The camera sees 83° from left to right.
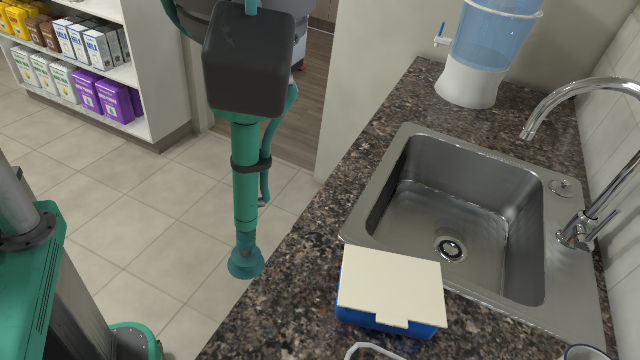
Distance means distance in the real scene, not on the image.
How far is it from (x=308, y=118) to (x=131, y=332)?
1918 mm

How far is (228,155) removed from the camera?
7.579ft

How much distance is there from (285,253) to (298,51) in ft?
8.918

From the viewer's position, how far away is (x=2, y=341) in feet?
1.548

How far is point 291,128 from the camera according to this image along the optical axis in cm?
262.2

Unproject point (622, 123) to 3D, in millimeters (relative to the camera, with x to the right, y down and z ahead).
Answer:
(780, -146, 931)

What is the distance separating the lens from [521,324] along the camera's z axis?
642 mm

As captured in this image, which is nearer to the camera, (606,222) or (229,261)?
(229,261)

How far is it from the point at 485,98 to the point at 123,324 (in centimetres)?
142.5

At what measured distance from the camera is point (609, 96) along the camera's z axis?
1075 mm

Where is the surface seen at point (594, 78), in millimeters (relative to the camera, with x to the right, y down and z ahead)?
(468, -173, 616)

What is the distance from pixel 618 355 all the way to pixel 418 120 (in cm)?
73.4

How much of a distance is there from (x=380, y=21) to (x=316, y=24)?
2.868 metres

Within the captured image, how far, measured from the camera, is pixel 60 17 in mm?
2130

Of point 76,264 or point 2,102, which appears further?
point 2,102

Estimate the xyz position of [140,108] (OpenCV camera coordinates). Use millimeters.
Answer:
(-1129, -450, 2272)

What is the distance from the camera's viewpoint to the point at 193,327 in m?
1.473

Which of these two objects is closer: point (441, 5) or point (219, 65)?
point (219, 65)

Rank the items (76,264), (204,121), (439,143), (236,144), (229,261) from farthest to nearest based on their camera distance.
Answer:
(204,121) > (76,264) > (439,143) > (229,261) > (236,144)

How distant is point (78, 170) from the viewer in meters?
2.053

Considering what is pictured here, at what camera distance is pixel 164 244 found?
69.03 inches

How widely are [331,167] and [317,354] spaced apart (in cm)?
158.4

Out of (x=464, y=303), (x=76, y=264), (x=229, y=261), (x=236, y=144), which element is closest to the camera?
(x=236, y=144)
